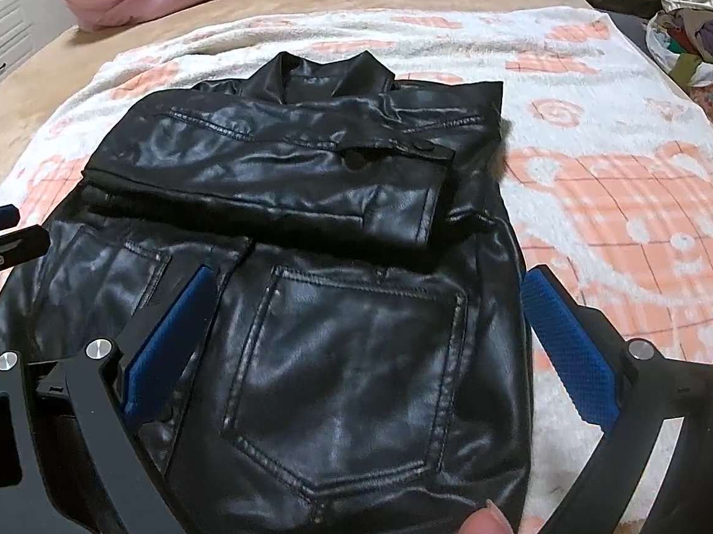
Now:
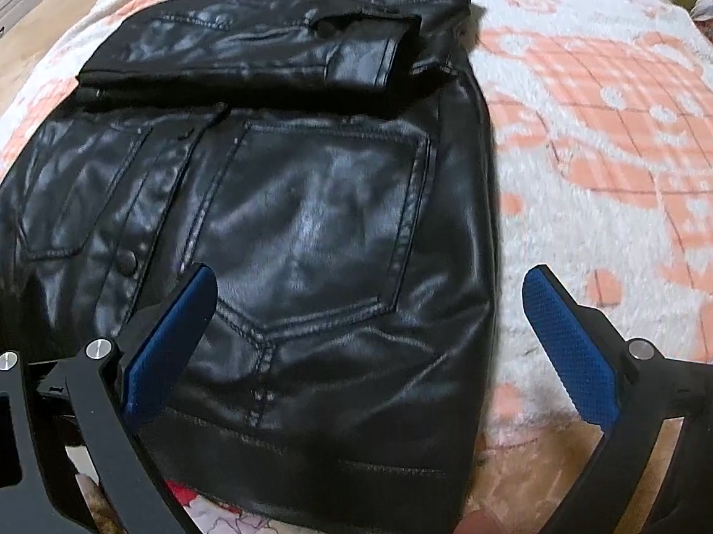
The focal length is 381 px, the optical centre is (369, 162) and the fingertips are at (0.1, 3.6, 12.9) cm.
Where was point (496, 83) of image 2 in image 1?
[527, 223]
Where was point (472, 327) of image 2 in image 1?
[510, 485]
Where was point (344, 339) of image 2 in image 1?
[393, 497]
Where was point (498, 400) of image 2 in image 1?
[525, 529]
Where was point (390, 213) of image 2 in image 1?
[431, 376]
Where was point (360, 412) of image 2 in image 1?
out of view
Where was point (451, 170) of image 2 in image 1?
[492, 336]
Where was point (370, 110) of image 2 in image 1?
[406, 262]
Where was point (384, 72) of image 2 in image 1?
[425, 228]
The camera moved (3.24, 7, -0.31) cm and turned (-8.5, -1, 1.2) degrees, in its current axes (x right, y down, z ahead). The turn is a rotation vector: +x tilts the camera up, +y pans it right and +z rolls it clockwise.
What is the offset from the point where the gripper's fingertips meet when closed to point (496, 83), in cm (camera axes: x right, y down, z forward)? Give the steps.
In image 1: (527, 223)
Lens distortion: too large to triangulate
Depth ≈ 30.3 cm
Right of the camera ≈ 10.7 cm
Down from the camera ≈ -6.6 cm
Offset = (right, down, depth) − fingertips = (10.7, -6.6, 30.3) − (0.1, 3.6, 12.9) = (10.6, -10.2, 17.4) cm
Is that point where the fingertips would close? no
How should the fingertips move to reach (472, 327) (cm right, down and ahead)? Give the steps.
In image 1: (510, 485)
Lens distortion: too large to triangulate
Depth ≈ 16.3 cm
Right of the camera ≈ 4.8 cm
Down from the camera ≈ 7.8 cm
Offset = (right, down, depth) − fingertips = (4.8, 7.8, 16.3) − (0.1, 3.6, 12.9) = (4.7, 4.2, 3.4) cm
Is that point where the fingertips would close? no
